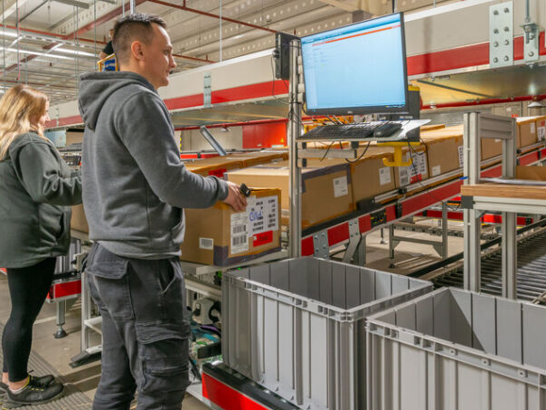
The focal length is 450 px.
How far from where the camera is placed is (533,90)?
2.59 metres

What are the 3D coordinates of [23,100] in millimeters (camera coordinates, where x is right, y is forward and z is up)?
(-1336, 2510, 577)

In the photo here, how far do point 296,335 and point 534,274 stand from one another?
5.72ft

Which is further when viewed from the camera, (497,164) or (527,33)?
(497,164)

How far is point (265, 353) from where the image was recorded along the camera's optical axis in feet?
5.51

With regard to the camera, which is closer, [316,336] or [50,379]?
[316,336]

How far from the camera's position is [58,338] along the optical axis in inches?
143

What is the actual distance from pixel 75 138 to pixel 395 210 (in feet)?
22.2

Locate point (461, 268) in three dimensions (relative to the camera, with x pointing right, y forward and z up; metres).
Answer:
(1.25, 2.89, -0.41)

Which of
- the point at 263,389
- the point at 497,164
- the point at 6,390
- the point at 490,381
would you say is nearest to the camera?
the point at 490,381

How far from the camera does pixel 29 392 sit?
2689 millimetres

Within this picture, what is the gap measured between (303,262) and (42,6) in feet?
25.2

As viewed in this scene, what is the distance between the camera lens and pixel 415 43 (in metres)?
2.05

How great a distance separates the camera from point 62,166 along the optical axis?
248cm

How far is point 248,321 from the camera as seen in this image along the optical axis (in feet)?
5.72

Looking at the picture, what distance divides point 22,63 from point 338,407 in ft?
40.1

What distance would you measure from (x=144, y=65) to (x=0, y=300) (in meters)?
3.88

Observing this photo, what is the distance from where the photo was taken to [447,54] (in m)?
1.90

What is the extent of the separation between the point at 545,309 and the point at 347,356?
26.0 inches

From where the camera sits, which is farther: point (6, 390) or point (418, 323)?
point (6, 390)

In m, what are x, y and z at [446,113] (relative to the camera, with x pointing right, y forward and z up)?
(1.31, 3.21, 0.69)

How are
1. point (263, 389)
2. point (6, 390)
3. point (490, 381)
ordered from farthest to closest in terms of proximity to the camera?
point (6, 390) → point (263, 389) → point (490, 381)

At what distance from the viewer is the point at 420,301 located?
148cm
